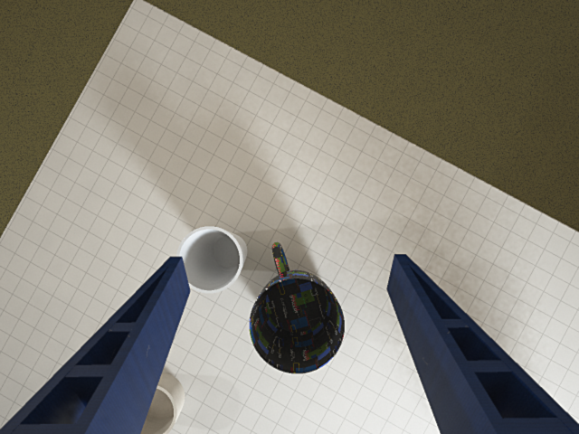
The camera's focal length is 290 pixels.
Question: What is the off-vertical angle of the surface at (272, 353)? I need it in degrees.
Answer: 1

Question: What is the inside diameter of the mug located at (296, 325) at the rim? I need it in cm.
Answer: 9.5

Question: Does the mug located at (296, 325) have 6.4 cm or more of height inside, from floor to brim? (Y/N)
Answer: Y

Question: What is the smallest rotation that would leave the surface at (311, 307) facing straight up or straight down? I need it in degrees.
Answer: 0

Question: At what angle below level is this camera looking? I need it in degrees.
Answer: 88

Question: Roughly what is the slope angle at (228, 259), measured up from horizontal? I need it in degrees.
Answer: 0

